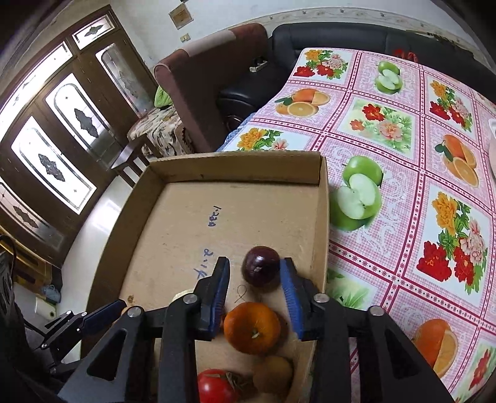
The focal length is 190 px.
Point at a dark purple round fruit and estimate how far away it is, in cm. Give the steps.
Location: (260, 263)
Edges: (251, 285), (269, 248)
Apparent size = sqrt((269 - 251)**2 + (285 - 248)**2) = 41 px
Physical size ~ 2.9 cm
Distance from the camera = focal length * physical size / apparent size = 190 * 2.9 / 41 = 13.4 cm
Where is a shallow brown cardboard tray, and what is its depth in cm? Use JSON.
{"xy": [271, 199], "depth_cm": 17.6}
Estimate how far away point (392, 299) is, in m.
0.103
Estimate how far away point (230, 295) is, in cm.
13.8
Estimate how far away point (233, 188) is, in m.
0.194
